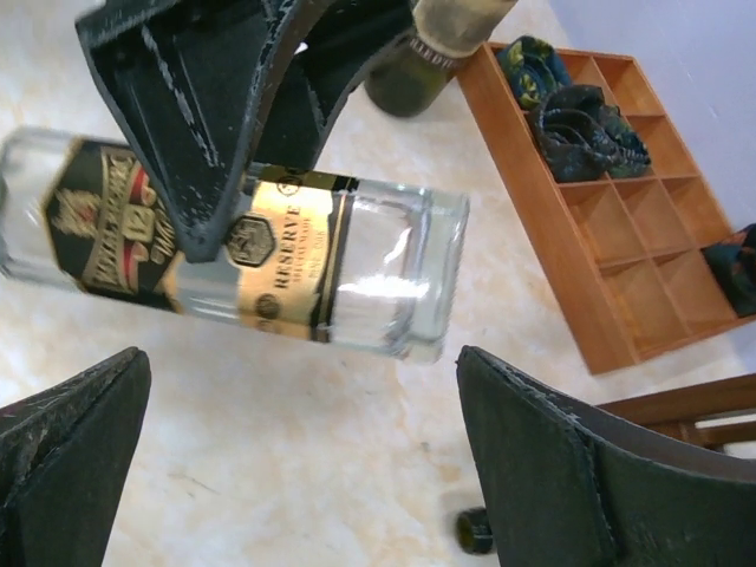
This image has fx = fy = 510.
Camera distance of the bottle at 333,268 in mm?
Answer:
179mm
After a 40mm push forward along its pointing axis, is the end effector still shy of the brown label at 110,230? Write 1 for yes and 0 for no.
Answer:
1
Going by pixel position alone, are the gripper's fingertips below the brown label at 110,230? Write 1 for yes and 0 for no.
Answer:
1
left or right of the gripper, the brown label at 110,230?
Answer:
Left
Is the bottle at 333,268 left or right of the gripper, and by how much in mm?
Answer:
9mm right
